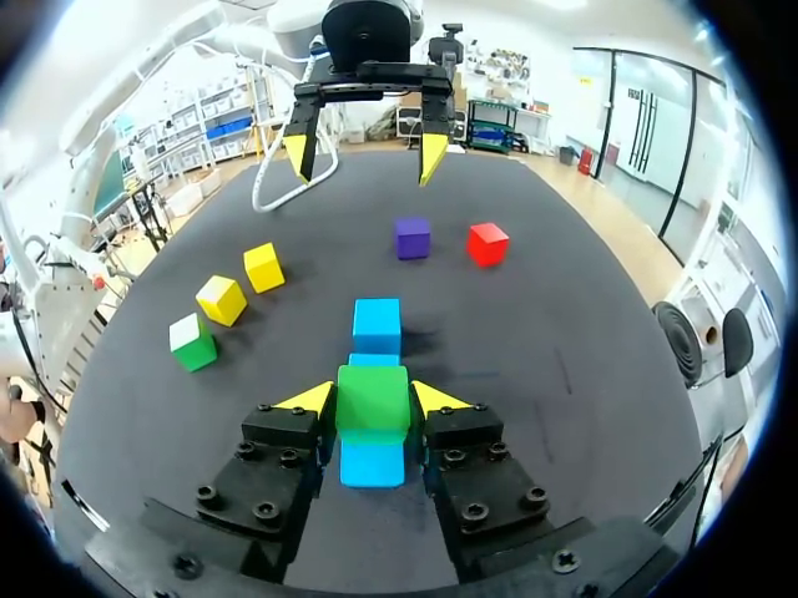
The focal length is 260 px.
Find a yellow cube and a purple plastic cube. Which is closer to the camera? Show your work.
Yellow cube: pixel (222, 302), depth ≈ 19.0 cm
Purple plastic cube: pixel (414, 236), depth ≈ 24.1 cm
Comparison: 19.0 < 24.1
Closer to the camera: yellow cube
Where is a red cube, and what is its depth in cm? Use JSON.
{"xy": [489, 242], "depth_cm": 22.8}
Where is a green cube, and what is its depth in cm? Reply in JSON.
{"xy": [192, 345], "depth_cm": 15.7}
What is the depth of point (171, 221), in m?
2.20
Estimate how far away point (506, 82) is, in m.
2.90
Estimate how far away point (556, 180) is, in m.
2.56
